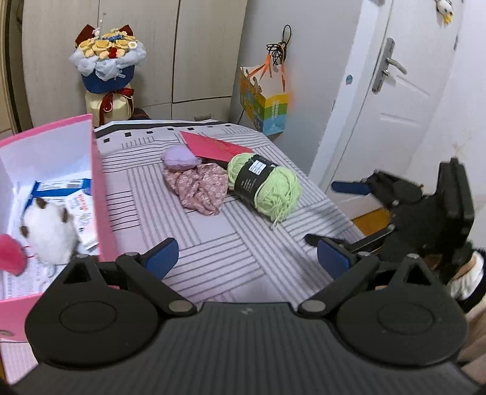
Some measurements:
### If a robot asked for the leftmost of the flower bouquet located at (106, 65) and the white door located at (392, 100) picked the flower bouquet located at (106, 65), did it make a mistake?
no

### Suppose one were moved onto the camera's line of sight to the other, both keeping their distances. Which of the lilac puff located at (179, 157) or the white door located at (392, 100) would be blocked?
the white door

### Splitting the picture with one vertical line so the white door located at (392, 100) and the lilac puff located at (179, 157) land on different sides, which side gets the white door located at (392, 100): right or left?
right

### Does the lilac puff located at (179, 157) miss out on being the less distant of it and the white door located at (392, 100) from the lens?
no

